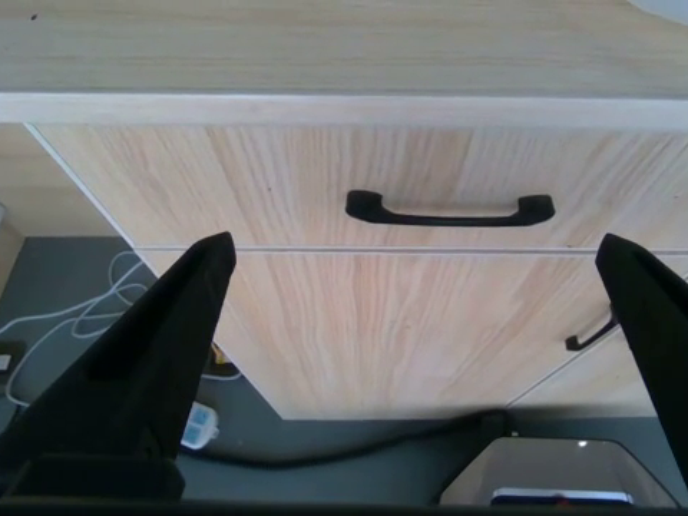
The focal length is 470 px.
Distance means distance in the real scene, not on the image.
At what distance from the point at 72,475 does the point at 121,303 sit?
43.25 inches

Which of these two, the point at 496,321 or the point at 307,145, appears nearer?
the point at 307,145

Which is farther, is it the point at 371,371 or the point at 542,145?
the point at 371,371

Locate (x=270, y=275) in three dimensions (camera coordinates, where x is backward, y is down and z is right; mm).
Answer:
(-380, 14, -56)

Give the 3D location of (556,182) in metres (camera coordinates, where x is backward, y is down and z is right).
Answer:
(-0.268, -0.044, 0.124)

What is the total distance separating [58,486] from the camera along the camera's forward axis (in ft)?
0.213

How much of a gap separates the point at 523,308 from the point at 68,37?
0.385m

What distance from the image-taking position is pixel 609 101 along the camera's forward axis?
216mm

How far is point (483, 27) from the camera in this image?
23.9 centimetres

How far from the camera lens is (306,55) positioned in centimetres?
23.2

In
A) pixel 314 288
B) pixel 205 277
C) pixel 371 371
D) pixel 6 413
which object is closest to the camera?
pixel 205 277

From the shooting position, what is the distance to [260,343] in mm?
524

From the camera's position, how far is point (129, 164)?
26.7 cm

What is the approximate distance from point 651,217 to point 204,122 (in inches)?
10.88

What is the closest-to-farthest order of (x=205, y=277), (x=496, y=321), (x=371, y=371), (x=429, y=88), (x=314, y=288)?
(x=205, y=277), (x=429, y=88), (x=314, y=288), (x=496, y=321), (x=371, y=371)

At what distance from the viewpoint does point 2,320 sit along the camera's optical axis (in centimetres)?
105.1

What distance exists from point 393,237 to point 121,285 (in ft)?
2.995

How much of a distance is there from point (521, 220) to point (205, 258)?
8.48 inches

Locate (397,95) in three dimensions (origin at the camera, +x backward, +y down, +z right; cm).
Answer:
(-22.0, -7.5, 2.6)

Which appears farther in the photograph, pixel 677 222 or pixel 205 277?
pixel 677 222

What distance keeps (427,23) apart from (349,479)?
2.843 ft

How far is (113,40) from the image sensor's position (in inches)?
9.42

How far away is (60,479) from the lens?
0.214ft
